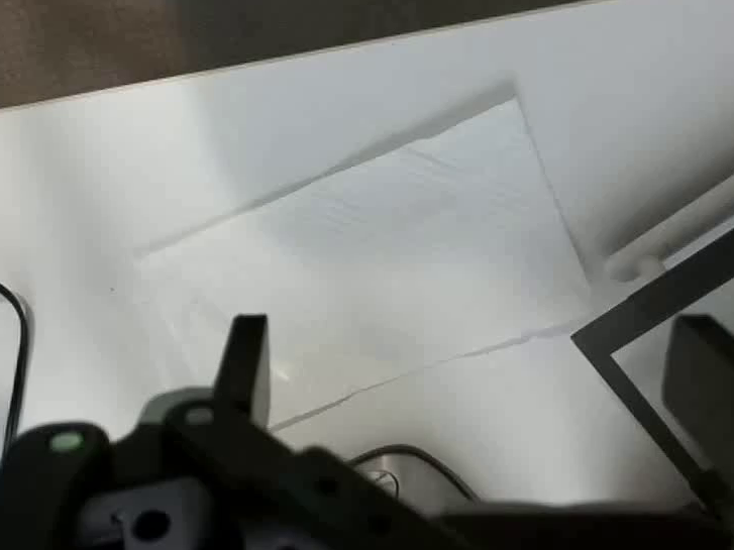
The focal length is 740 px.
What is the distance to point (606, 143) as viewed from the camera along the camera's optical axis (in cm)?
47.0

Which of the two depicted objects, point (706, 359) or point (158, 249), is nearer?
point (706, 359)

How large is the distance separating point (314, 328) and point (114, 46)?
3.125ft

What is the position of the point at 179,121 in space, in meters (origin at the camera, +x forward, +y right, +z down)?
(0.492, -0.127, -0.104)

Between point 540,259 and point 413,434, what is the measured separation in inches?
6.22

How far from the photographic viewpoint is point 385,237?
501 millimetres

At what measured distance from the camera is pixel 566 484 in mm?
545

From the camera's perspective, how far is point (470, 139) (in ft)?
1.562

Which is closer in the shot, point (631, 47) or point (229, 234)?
point (631, 47)

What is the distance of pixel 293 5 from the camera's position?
1229 mm

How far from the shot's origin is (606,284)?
49.7 cm

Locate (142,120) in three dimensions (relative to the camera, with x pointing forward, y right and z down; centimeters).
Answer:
(49.4, -15.2, -10.5)

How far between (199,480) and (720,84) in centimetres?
44.4

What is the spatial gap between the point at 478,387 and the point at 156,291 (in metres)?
0.240

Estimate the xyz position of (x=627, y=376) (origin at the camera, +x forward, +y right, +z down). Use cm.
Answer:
(46.4, 15.9, 6.2)

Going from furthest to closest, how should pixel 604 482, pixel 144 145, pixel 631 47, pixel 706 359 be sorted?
pixel 604 482, pixel 144 145, pixel 631 47, pixel 706 359

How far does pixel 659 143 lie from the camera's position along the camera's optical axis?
0.467 metres

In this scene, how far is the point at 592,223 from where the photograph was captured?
1.595 ft

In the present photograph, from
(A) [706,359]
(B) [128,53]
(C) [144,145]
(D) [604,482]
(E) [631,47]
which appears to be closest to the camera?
(A) [706,359]

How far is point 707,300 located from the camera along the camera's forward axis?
0.444m

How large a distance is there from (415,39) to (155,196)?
206mm

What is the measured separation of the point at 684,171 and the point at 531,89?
0.108 m

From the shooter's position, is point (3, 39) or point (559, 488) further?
point (3, 39)
